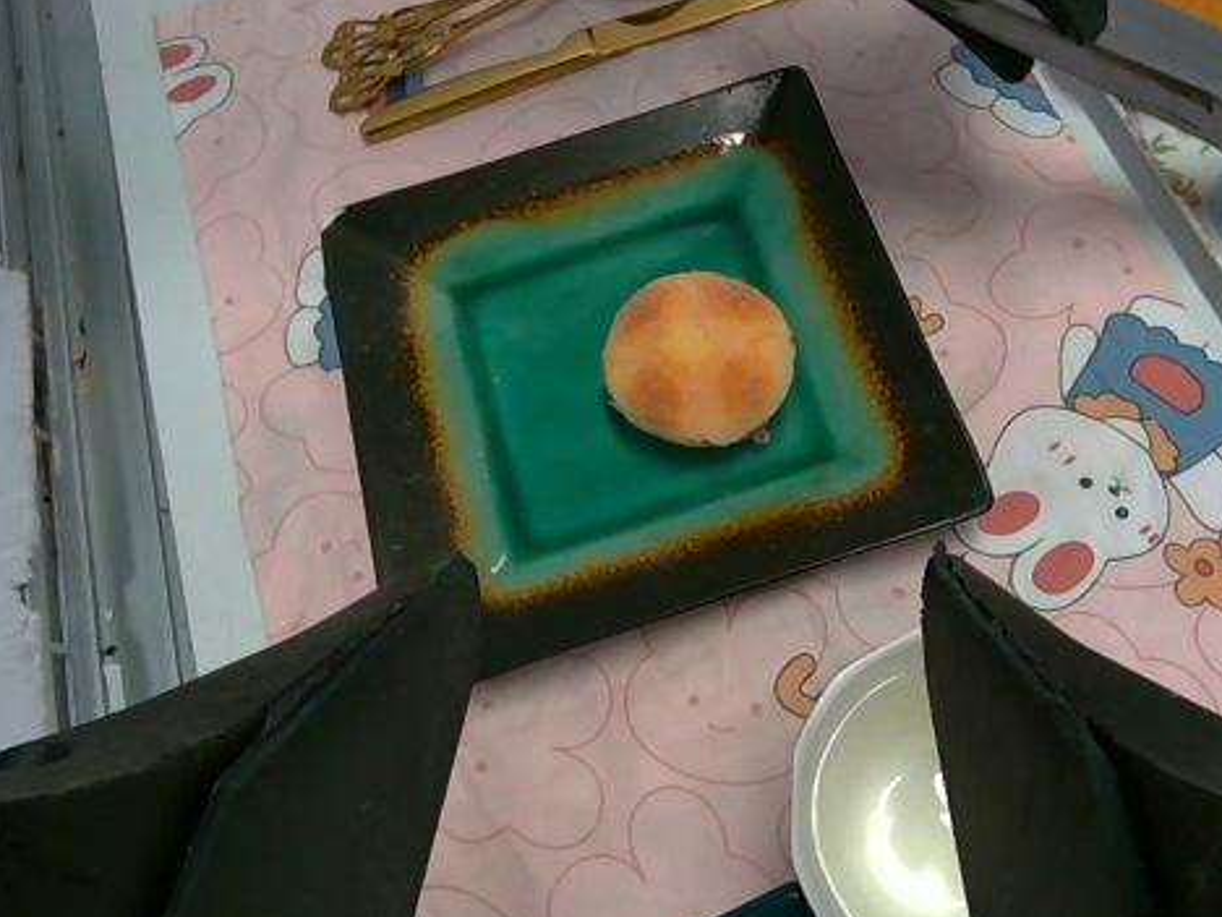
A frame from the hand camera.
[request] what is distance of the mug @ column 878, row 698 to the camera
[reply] Approximately 25.0 centimetres
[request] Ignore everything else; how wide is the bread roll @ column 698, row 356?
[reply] Approximately 6.4 centimetres
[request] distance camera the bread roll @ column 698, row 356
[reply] Approximately 34.6 centimetres
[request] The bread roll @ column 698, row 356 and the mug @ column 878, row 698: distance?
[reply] Approximately 14.2 centimetres
